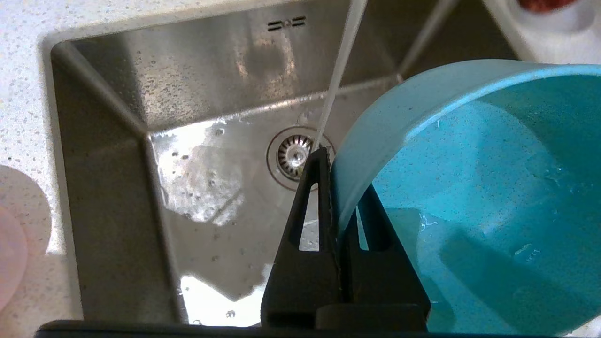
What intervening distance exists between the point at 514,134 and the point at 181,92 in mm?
398

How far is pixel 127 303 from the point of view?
11.69 inches

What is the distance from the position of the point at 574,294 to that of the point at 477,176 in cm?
6.4

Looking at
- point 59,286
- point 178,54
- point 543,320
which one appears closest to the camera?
point 543,320

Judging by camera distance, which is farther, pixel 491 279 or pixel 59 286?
pixel 59 286

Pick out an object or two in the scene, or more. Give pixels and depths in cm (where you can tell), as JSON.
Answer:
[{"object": "fruit dish", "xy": [554, 23], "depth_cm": 34.2}, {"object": "drain", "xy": [294, 152], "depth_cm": 50.6}, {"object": "bowl", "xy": [469, 197], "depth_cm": 16.0}, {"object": "thin stream", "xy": [338, 74]}]

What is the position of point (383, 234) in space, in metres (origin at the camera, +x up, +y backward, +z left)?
(-0.018, -0.093, -0.025)

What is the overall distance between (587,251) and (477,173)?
0.055m

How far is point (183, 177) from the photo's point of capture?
0.473 meters

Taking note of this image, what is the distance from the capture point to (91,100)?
1.141 ft

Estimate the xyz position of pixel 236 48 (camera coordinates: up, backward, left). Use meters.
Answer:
(0.159, -0.382, 0.080)

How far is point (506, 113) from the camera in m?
0.137

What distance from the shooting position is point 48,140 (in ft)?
0.852

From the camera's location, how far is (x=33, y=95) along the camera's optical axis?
274 millimetres

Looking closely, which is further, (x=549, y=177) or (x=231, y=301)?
(x=231, y=301)

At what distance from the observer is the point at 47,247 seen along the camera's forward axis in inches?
9.24

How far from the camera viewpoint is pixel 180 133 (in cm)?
49.2

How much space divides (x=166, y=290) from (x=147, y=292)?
5.8 centimetres
